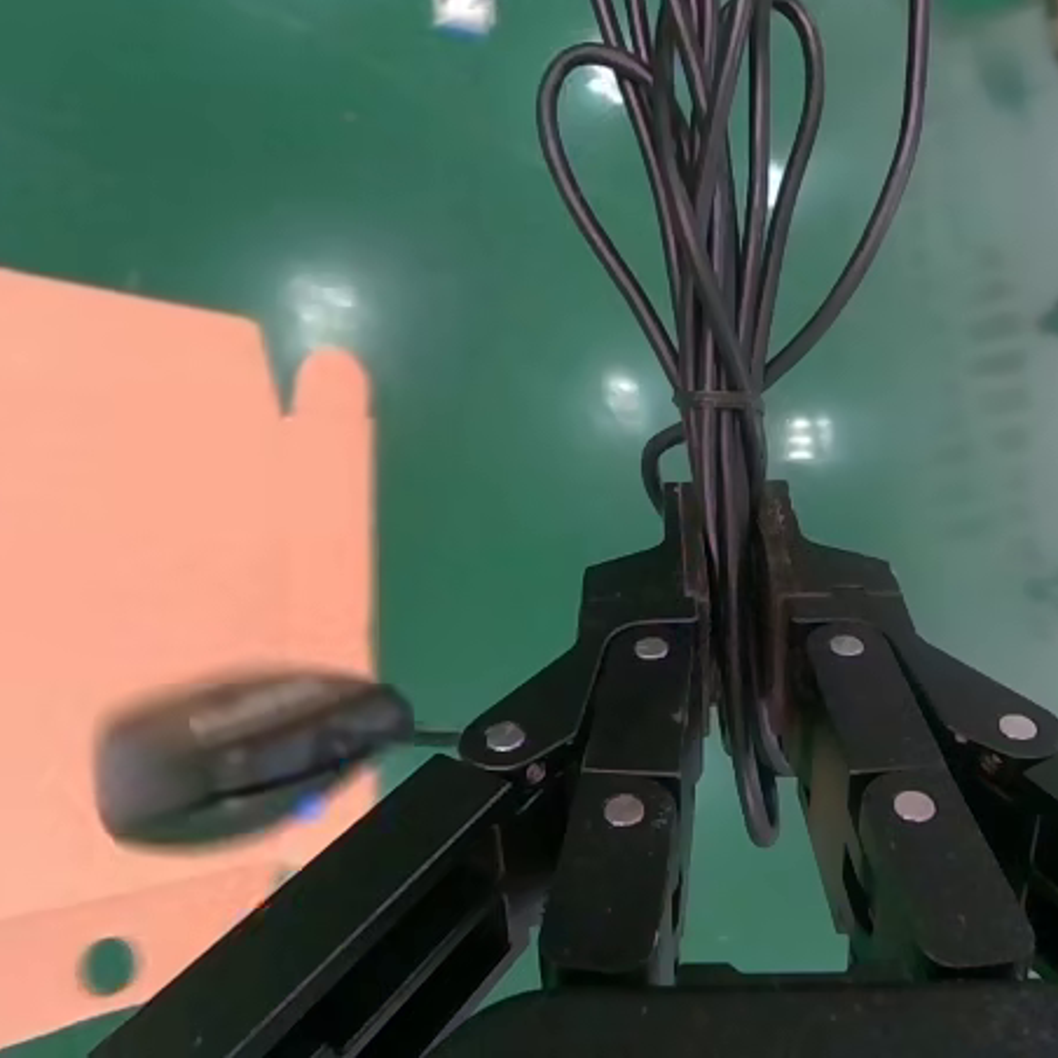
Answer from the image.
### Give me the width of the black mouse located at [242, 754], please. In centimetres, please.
8.1 centimetres.

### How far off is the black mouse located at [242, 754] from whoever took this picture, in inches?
21.0 inches.

